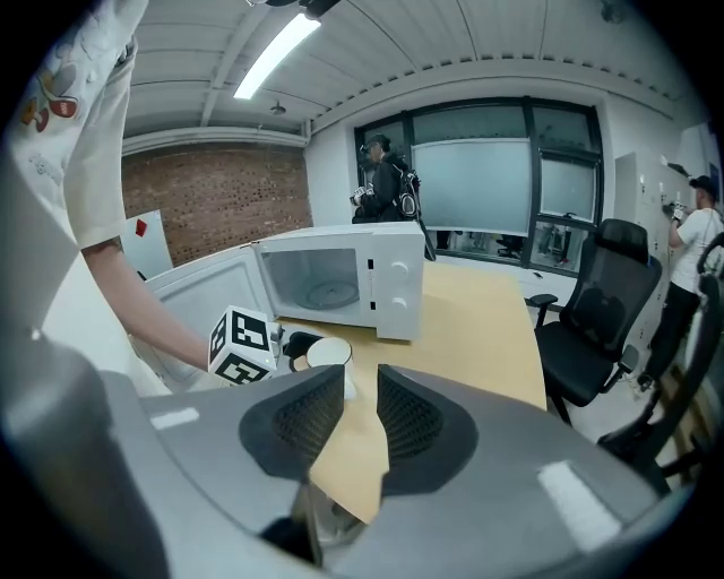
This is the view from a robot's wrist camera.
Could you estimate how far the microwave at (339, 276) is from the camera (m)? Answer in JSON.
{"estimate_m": 0.629}
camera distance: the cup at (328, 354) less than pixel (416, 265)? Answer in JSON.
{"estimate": true}
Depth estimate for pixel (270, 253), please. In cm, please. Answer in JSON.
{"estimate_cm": 44.2}
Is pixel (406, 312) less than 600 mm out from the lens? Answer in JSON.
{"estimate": true}
